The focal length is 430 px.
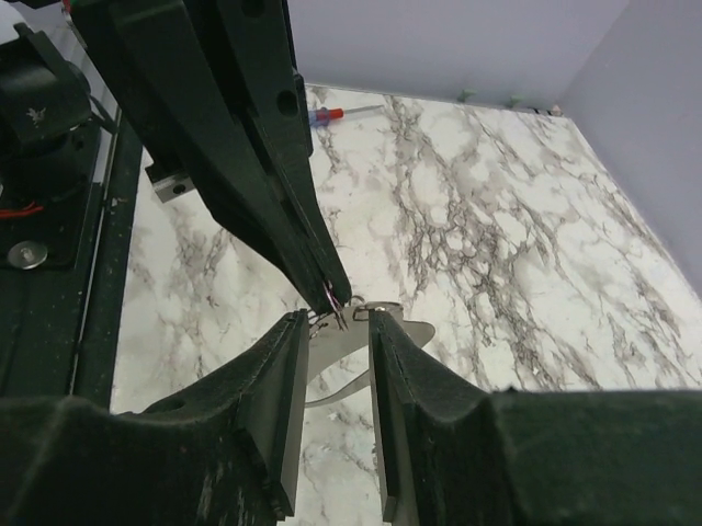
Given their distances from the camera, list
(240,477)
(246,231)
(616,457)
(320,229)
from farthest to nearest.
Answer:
(246,231) → (320,229) → (240,477) → (616,457)

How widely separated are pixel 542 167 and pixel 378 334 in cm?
64.3

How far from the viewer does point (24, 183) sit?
384 mm

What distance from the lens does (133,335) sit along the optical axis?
366 millimetres

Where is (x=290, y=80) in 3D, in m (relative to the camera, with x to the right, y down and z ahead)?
(-0.023, -0.066, 0.151)

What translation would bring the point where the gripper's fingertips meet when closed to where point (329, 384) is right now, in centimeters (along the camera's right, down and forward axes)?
(-1.6, 8.6, 23.4)

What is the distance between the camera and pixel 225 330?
1.274 ft

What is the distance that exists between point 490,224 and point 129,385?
444 millimetres

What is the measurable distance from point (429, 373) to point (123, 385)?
0.33 meters

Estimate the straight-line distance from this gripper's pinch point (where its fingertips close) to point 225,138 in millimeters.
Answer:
75

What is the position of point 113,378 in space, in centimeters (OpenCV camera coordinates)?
(-19.4, 9.1, 34.3)

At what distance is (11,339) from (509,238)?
528 mm

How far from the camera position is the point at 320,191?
0.52 meters

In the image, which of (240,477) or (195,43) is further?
(195,43)

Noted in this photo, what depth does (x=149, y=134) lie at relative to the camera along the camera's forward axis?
0.17 metres

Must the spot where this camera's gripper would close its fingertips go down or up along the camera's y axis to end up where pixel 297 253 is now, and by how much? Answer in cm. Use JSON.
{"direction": "up", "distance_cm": 2.4}

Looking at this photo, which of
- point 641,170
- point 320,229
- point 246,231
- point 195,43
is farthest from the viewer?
point 641,170

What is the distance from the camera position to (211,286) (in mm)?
410

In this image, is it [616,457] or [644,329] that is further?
[644,329]

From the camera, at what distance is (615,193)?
678 millimetres

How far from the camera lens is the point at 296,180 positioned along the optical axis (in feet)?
0.53

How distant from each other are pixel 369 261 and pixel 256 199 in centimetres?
32.0

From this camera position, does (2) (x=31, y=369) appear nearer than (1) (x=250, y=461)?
No

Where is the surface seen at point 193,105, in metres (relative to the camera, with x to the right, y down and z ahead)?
(-0.053, -0.053, 0.140)

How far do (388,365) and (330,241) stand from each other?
0.278ft

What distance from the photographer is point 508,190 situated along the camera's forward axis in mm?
610

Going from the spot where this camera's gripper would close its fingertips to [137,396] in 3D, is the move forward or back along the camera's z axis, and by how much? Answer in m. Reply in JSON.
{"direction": "forward", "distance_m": 0.190}
